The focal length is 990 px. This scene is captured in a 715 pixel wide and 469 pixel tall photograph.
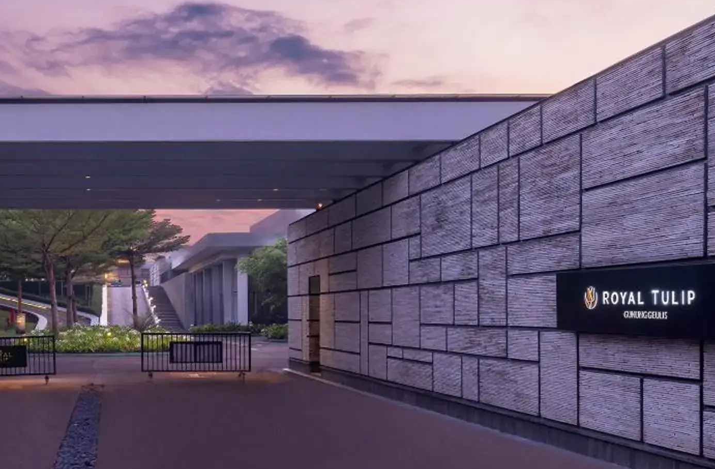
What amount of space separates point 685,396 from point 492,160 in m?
4.59

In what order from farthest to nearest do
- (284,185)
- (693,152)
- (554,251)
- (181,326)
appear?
(181,326) > (284,185) > (554,251) > (693,152)

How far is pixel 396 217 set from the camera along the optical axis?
15870 millimetres

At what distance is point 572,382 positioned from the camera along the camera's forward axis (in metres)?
10.1

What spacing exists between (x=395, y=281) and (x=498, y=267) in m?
4.04

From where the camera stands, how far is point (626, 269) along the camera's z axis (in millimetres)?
8950

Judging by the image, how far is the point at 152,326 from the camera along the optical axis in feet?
152

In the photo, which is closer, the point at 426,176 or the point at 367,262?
the point at 426,176

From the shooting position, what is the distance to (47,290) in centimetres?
6564

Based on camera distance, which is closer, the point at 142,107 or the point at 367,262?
the point at 142,107

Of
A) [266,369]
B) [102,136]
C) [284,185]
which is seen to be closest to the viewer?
[102,136]

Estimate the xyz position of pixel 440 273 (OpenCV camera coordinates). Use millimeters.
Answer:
(1077, 506, 13767)

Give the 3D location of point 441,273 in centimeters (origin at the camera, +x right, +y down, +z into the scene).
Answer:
(109, 50, 1371)

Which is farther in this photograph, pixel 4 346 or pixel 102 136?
pixel 4 346

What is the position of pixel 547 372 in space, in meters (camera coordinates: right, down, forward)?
(1.90, 1.39, 10.64)

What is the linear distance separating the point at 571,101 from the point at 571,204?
3.34 ft

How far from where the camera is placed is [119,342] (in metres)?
33.4

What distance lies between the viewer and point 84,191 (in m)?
20.8

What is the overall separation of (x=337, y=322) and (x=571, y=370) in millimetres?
9639

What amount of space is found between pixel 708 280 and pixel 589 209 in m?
2.21

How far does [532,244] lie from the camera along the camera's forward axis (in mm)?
11010

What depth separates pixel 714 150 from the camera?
7824mm

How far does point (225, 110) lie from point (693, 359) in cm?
763
